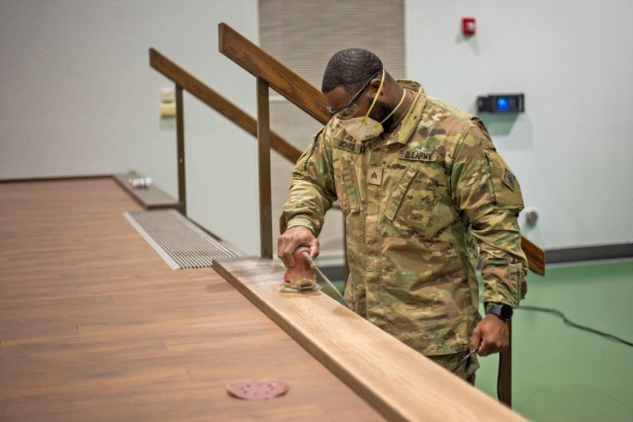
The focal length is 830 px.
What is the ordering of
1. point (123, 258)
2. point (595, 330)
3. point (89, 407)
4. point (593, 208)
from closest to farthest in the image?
point (89, 407) → point (123, 258) → point (595, 330) → point (593, 208)

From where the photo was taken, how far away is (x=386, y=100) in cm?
244

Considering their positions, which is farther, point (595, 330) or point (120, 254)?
point (595, 330)

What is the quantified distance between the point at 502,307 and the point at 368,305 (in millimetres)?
440

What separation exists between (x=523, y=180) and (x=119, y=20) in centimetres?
370

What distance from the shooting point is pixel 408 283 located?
245 centimetres

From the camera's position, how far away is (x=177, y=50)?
21.2 ft

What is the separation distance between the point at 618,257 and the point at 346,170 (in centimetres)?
580

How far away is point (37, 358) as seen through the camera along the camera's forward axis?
6.22 ft

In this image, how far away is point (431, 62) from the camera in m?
6.98

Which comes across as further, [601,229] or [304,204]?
[601,229]

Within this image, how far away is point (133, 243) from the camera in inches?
138

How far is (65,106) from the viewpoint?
6.27 metres

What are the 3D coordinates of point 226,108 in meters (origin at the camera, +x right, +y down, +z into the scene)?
(-0.51, -0.58, 4.68)

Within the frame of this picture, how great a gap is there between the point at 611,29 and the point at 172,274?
19.3ft

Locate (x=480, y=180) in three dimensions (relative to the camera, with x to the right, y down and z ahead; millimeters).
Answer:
(456, -85, 2297)

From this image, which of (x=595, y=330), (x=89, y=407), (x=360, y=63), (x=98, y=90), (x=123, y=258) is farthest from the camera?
(x=98, y=90)

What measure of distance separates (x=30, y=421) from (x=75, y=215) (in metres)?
2.92

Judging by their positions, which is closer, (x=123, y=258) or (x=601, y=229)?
(x=123, y=258)

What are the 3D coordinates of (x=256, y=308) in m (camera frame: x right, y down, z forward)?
(-0.17, 0.27, 2.32)

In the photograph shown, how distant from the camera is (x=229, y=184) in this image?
6.78m

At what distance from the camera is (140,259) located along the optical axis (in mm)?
3146

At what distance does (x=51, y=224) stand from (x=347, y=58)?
218 cm
